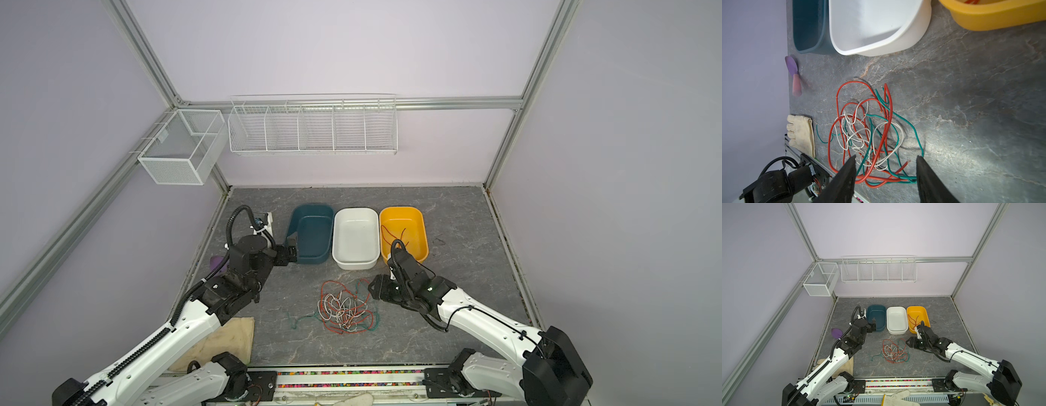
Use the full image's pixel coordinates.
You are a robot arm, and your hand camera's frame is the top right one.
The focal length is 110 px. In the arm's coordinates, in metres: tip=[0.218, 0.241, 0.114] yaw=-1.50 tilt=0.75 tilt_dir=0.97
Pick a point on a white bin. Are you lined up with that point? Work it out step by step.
White bin: at (915, 35)
Going straight down, the gripper lands at: (922, 130)
Gap right in the image ≈ 0.000 m
Gap up in the image ≈ 0.122 m
Image right, in the arm's axes = (cos(yaw), sin(yaw)) = (cos(-1.50), sin(-1.50)) = (0.071, -0.997)
Image up, in the arm's axes = (-sin(yaw), cos(yaw)) = (0.997, 0.071)
Move = gap right × image right + gap up × image up = 0.000 × (0.071, -0.997) + 0.122 × (0.997, 0.071) = (0.122, 0.009) m
New position = tip + move = (0.218, 0.241) + (0.122, 0.009) = (0.340, 0.250) m
Length of the move = √(0.122² + 0.009²) = 0.122 m
Lined up (within 0.02 m)? 0.122 ≥ 0.02, so no
